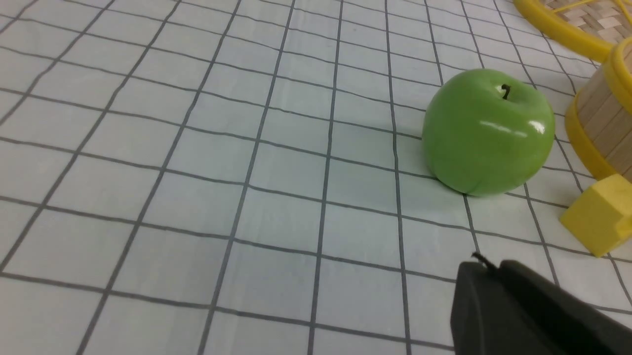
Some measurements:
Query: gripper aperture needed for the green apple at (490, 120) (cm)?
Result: 7.8cm
